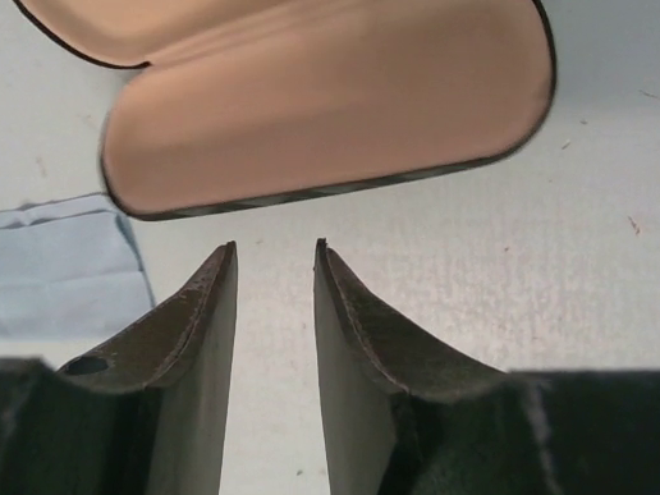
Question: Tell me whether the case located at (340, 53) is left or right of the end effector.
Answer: right

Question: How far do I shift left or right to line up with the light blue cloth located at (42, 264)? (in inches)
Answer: left by 4.7

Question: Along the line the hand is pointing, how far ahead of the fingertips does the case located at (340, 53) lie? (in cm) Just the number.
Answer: 6.8

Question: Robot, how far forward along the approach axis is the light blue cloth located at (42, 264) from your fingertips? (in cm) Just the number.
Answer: 7.0

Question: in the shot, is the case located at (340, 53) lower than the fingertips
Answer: no

